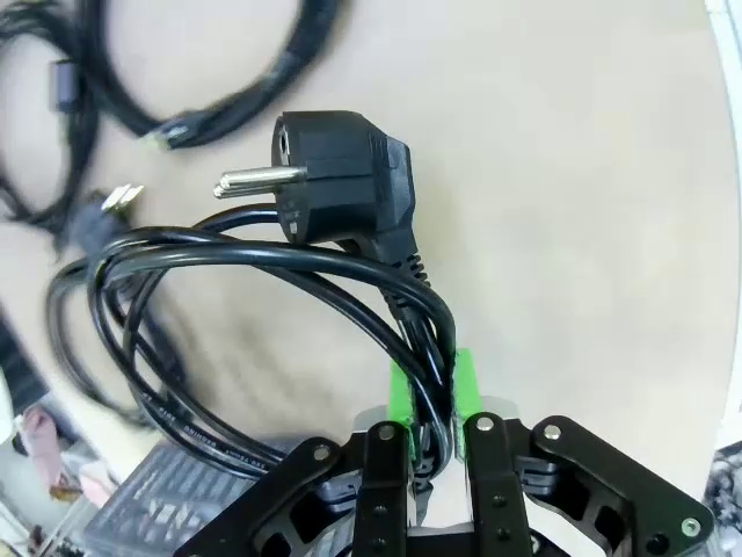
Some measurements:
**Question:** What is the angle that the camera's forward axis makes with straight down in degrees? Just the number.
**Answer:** 27

